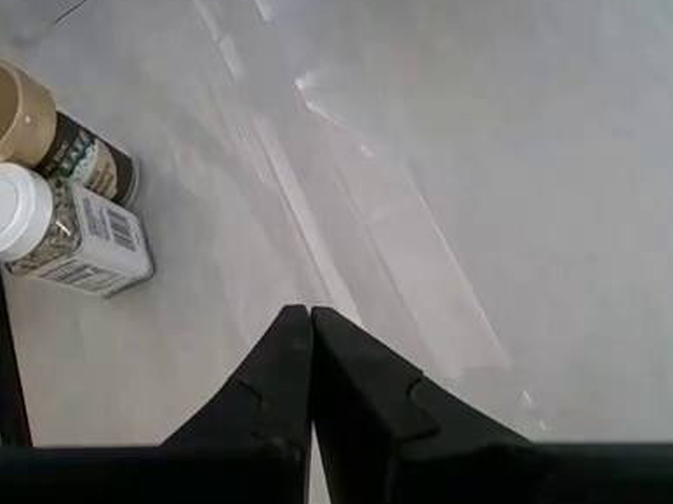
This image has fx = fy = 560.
- hand lateral shift for the white-topped jar: Left 4.2 inches.
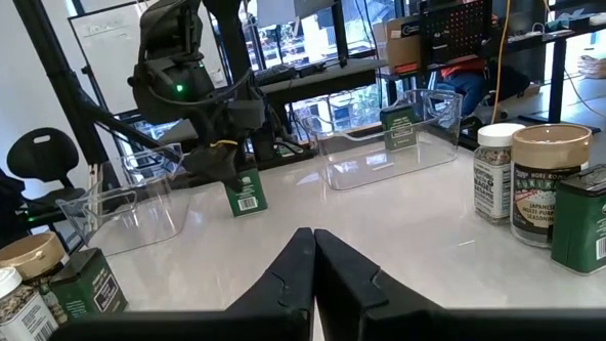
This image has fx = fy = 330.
- hand lateral shift for the dark green box at (86, 288): Left 7.9 inches.
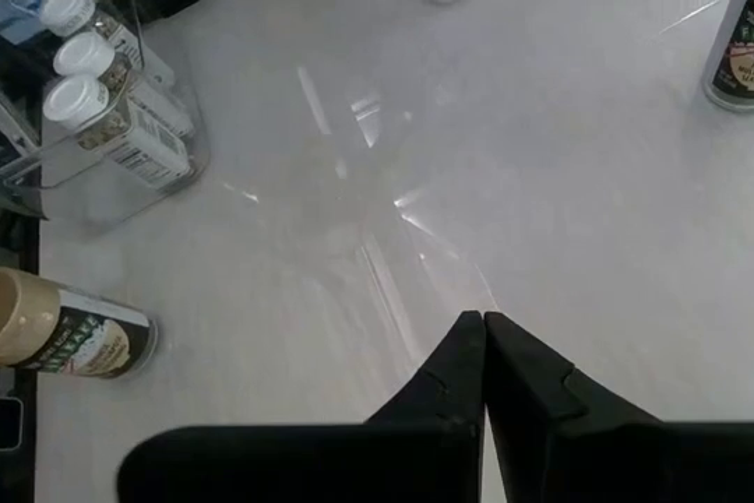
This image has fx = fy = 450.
- hand lateral shift for the white-topped jar at (87, 56): Left 11.7 inches.
